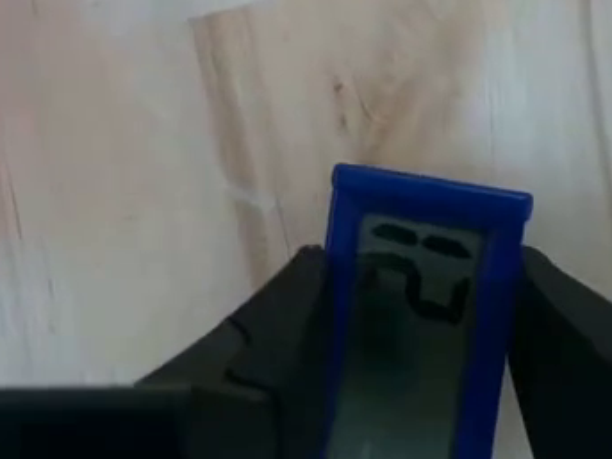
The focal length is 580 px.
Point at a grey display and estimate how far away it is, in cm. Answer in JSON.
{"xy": [420, 324], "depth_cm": 9.4}
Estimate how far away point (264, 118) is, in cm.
11.2
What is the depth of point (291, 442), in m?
0.067
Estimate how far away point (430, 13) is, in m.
0.109
